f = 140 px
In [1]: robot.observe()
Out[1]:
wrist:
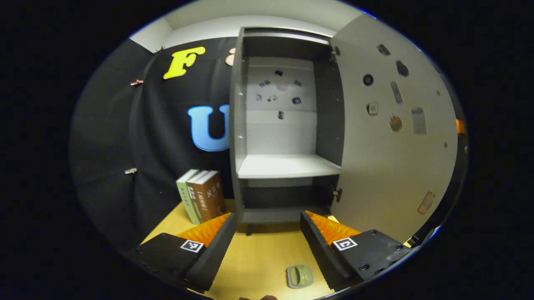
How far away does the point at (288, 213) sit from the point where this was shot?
46.3 centimetres

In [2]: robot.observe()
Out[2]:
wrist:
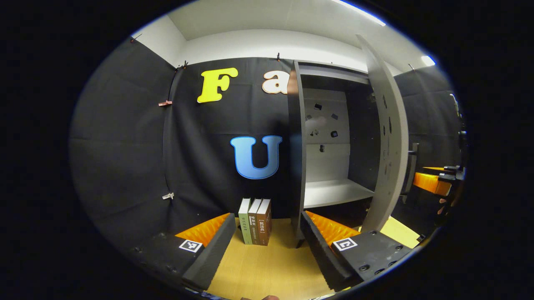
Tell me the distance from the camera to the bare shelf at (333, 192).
53.5 centimetres

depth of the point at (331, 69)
42.6 centimetres

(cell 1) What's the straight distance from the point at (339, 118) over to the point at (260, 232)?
62.0 centimetres

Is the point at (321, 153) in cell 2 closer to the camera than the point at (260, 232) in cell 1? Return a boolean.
false

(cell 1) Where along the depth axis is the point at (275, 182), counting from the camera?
68.4 centimetres

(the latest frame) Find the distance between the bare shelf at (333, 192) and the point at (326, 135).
37.5 centimetres

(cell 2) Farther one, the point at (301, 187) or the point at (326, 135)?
the point at (326, 135)

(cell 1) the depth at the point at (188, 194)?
45.1 centimetres

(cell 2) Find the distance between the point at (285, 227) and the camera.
70.9 centimetres

